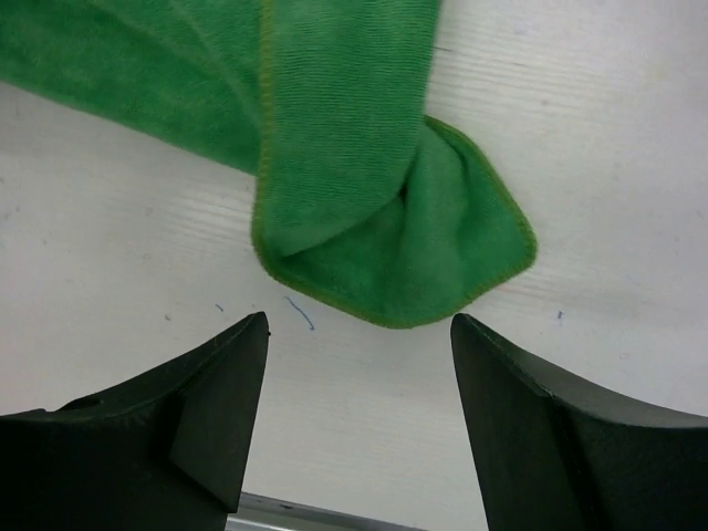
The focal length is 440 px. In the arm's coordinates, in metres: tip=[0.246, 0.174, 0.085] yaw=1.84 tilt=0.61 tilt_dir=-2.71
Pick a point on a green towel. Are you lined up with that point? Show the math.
Green towel: pixel (387, 218)
Spot straight below the gripper: (376, 270)
Offset right in the image ≈ 0.006 m
Offset up in the image ≈ 0.028 m
Image right, in the arm's axes = (cos(yaw), sin(yaw)) = (cos(1.84), sin(1.84)) = (-0.266, 0.964)
Image up, in the arm's axes = (-sin(yaw), cos(yaw)) = (-0.964, -0.266)
Move = offset right × image right + offset up × image up = 0.006 × (-0.266, 0.964) + 0.028 × (-0.964, -0.266) = (-0.029, -0.002) m
Target = tip + move = (0.246, 0.174) + (-0.029, -0.002) = (0.217, 0.172) m
Distance to move = √((-0.029)² + (-0.002)²) = 0.029 m
Lined up (within 0.02 m)? 0.029 ≥ 0.02, so no
